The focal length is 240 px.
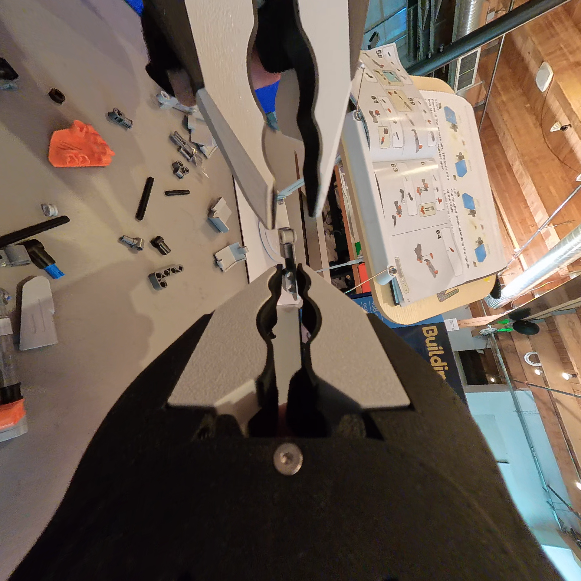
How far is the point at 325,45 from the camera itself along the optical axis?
10.5cm

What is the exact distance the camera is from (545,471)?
4.757m

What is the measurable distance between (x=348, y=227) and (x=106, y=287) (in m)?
1.933

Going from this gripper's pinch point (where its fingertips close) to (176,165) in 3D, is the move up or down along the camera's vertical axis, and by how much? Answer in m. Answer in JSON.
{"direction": "up", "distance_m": 0.112}

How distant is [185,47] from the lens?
0.087 meters

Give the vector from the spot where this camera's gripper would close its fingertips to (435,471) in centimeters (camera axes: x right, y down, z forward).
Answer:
(2.8, 5.1, -10.4)

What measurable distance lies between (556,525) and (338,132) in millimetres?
8011

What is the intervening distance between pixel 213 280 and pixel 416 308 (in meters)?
0.265

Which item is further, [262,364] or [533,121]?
[533,121]

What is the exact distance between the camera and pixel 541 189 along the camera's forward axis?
12.094 ft

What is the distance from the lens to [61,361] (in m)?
0.142

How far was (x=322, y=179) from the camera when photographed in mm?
127

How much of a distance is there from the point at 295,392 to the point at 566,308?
575.0 centimetres

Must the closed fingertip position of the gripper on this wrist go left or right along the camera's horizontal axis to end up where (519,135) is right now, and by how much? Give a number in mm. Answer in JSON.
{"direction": "right", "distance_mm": 3760}

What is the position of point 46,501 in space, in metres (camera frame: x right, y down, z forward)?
(-0.125, 0.108, 0.125)

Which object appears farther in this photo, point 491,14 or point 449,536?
point 491,14

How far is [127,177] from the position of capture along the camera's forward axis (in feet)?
0.666

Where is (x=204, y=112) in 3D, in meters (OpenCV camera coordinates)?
(-0.036, -0.075, 0.102)

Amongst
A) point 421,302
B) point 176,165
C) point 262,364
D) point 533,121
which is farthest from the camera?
point 533,121

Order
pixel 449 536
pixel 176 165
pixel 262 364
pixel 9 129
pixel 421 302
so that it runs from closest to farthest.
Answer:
pixel 449 536 → pixel 262 364 → pixel 9 129 → pixel 176 165 → pixel 421 302

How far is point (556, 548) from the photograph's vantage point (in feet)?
14.255

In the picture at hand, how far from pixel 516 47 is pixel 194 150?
6591mm

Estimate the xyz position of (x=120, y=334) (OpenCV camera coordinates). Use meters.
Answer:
(-0.121, 0.032, 0.174)

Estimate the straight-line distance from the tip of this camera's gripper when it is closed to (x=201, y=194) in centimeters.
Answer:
19.1

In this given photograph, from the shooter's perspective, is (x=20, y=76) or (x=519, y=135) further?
(x=519, y=135)

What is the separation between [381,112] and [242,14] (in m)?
0.270

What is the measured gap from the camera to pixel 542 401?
4.843 meters
